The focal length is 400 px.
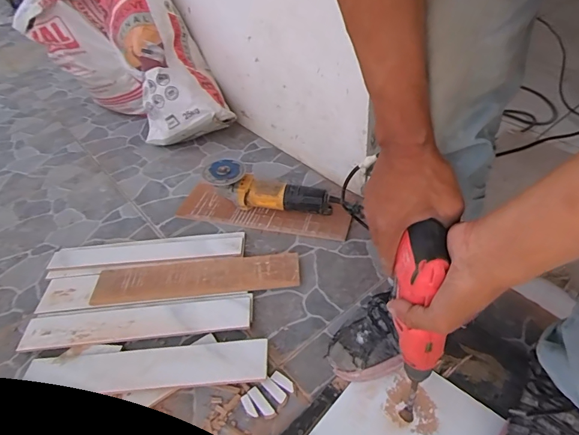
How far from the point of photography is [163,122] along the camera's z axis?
1.104 meters

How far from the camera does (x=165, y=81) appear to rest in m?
1.057

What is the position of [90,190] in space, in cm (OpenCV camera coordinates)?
(-50.8, -7.0, 106.2)

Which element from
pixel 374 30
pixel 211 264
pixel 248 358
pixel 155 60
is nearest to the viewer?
pixel 374 30

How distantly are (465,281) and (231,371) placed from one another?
430mm

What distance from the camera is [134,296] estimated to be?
767 millimetres

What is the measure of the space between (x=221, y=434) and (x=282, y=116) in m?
0.727

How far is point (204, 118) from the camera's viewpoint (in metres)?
1.071

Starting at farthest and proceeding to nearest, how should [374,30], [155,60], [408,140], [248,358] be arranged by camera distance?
[155,60] → [248,358] → [408,140] → [374,30]

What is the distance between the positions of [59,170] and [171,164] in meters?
0.328

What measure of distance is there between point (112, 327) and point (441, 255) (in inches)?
23.47

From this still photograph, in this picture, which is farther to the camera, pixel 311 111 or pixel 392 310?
pixel 311 111

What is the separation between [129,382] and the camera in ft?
2.066

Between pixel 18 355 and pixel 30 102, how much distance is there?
1162 millimetres

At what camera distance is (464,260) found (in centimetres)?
33.1

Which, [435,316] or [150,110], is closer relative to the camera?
[435,316]

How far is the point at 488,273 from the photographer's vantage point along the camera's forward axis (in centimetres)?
31.1

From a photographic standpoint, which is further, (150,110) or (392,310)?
(150,110)

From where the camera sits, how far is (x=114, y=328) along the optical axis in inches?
28.37

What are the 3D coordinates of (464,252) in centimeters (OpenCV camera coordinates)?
(14.7, 2.9, 33.4)

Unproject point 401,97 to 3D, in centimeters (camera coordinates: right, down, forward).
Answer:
(9.7, -10.4, 34.6)

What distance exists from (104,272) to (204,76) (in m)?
0.615

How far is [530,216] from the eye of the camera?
0.927 feet
